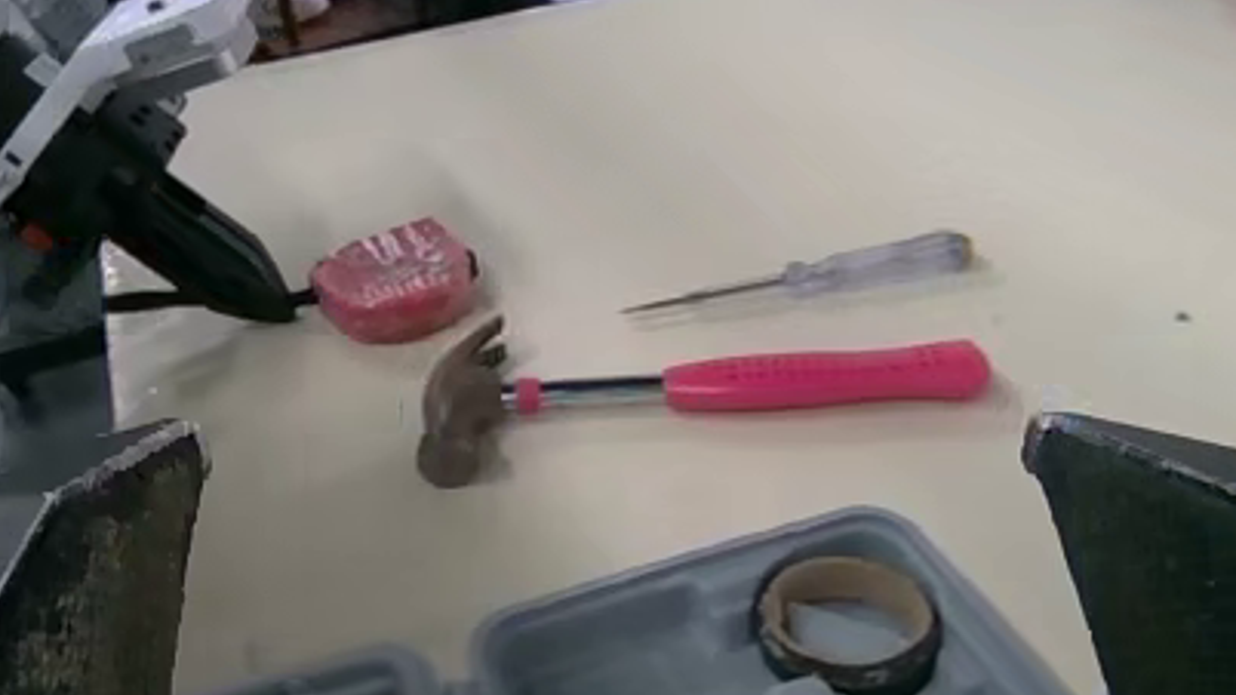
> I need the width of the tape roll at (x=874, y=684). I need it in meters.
0.044 meters
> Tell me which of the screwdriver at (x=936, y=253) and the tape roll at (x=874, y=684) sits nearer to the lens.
the tape roll
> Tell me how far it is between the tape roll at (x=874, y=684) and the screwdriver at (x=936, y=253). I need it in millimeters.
206 millimeters
